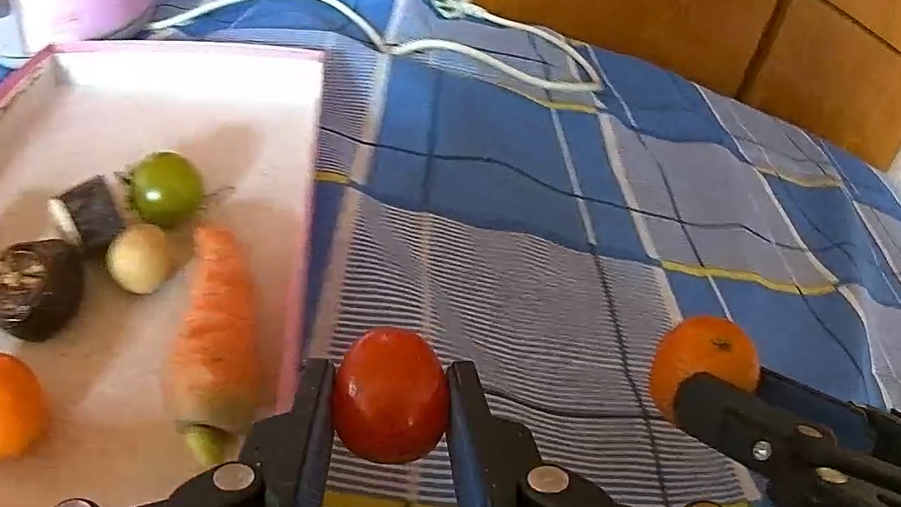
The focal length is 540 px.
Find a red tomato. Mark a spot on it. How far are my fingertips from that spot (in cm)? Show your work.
Where the fingertips would meet: pixel (385, 373), depth: about 13.1 cm
Red tomato: pixel (389, 388), depth: about 10.8 cm
Forward = object depth - fingertip depth = 10.8 - 13.1 = -2.3 cm
Right of the fingertips: about 0.1 cm
Down from the fingertips: about -0.3 cm
Total distance = sqrt(forward^2 + right^2 + down^2) = sqrt((-2.3)^2 + 0.1^2 + (-0.3)^2) = 2.3 cm
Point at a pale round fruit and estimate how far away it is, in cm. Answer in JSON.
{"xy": [137, 258], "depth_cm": 18.1}
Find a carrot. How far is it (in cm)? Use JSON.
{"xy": [210, 372], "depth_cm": 14.0}
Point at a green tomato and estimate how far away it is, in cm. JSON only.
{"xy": [166, 183], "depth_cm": 20.6}
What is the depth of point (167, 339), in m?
0.18
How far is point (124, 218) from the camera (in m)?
0.21
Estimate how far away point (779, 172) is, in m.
0.40
